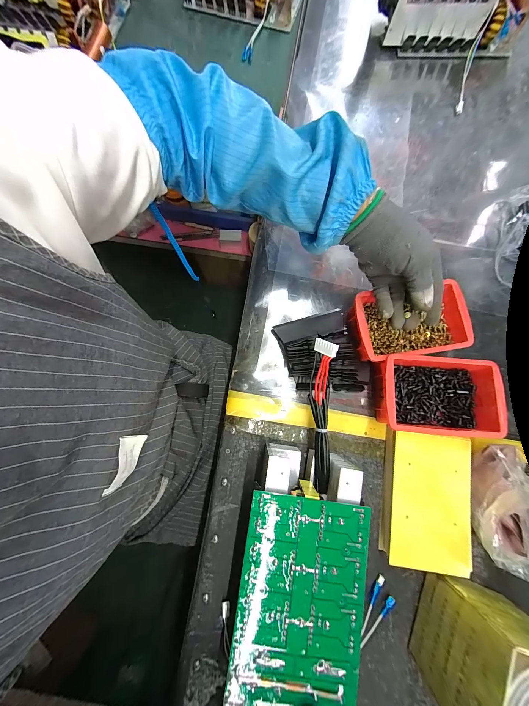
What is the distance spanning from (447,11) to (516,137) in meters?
0.248

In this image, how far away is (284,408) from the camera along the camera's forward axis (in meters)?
0.352

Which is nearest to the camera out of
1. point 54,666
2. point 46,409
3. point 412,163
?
point 46,409

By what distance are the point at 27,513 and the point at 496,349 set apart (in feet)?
1.901

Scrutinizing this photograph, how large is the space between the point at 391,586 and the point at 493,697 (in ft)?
0.360

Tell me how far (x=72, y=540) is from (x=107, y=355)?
5.78 inches

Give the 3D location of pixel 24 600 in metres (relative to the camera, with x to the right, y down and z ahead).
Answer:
(-0.165, 0.170, 0.165)

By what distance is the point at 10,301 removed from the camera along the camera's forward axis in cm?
15.6

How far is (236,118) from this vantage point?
235mm

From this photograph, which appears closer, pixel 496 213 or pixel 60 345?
pixel 60 345

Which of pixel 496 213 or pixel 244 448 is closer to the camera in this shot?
pixel 244 448

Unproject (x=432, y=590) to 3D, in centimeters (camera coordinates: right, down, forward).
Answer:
(20.8, 29.4, 30.1)

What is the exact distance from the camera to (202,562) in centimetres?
31.7

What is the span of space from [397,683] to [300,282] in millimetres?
539

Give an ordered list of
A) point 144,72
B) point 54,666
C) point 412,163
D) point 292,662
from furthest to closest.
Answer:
1. point 54,666
2. point 412,163
3. point 292,662
4. point 144,72

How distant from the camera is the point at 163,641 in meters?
0.842

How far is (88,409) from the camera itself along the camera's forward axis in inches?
7.44

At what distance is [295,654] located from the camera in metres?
0.231

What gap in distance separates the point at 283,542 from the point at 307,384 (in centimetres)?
18.5

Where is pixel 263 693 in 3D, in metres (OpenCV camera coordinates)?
(0.000, 0.319, 0.225)

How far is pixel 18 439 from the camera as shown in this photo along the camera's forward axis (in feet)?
0.510

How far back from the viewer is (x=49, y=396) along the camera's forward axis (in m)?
0.169

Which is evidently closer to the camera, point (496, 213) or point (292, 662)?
point (292, 662)
